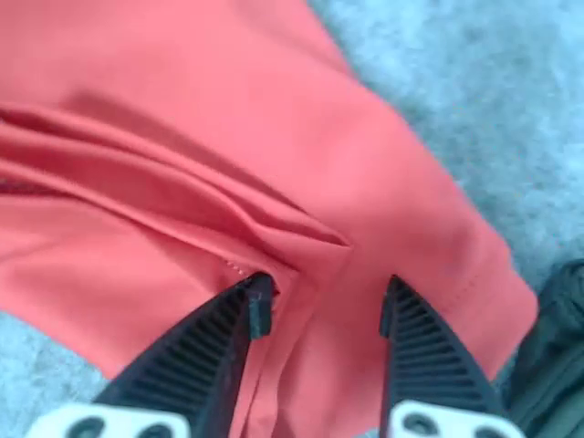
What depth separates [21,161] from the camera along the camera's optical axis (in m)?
0.117

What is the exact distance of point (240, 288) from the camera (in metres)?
0.119

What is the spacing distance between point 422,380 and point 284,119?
7.9cm

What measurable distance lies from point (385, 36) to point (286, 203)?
0.063m

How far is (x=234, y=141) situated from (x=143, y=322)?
2.48 inches

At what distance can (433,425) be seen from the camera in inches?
2.83

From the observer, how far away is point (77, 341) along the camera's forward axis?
0.125 m

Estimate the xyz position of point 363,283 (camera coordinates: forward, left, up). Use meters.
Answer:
(0.133, -0.020, -0.021)

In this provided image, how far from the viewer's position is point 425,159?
0.408 ft

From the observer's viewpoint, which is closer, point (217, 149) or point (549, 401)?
point (217, 149)

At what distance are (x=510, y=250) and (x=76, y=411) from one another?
148 mm

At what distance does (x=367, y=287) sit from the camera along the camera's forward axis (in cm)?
13.4

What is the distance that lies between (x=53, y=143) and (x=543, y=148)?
0.529 feet

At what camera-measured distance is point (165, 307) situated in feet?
0.424

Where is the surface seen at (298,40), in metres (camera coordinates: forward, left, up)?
(0.121, 0.000, 0.052)

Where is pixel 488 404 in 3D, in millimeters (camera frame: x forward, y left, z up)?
(80, -36, -36)

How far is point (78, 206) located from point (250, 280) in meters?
0.054

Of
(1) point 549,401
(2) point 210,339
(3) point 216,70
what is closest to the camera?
(2) point 210,339

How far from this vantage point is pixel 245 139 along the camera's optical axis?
0.124 meters

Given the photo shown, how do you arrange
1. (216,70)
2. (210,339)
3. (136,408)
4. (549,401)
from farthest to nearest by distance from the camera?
(549,401)
(216,70)
(210,339)
(136,408)

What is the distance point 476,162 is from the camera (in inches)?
5.79

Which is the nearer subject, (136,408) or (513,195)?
(136,408)

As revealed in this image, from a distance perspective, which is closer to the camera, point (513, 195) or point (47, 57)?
point (47, 57)
